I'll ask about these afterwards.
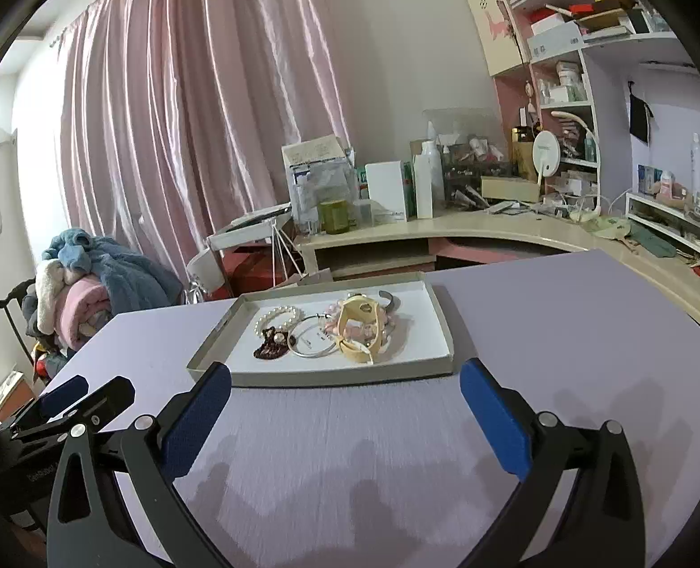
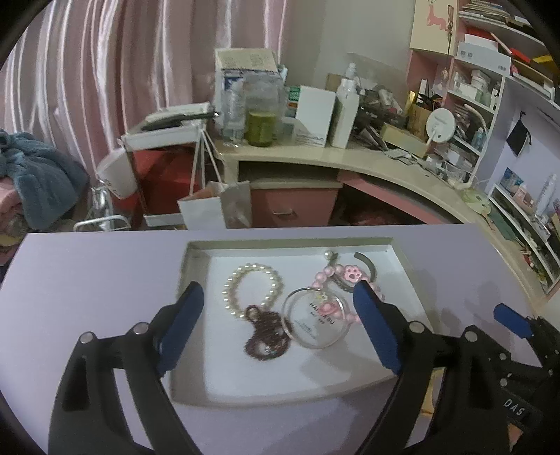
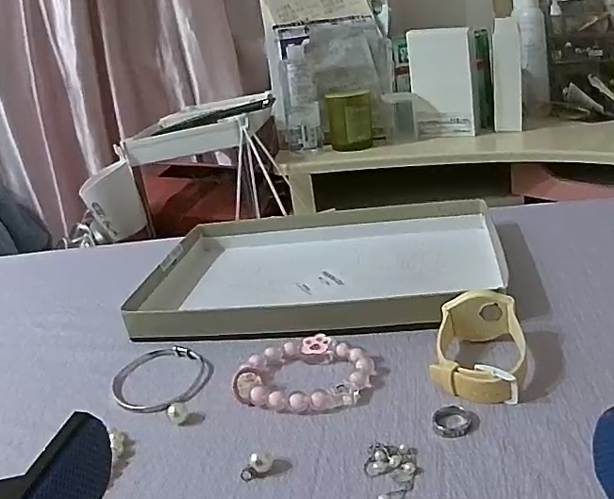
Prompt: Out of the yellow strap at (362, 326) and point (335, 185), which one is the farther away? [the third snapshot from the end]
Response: point (335, 185)

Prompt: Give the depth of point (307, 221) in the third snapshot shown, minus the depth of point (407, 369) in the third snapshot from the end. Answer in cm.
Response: 34.5cm

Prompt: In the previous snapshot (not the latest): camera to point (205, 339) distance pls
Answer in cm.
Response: approximately 18.9cm

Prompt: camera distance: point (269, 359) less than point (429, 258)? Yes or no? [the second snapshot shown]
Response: yes

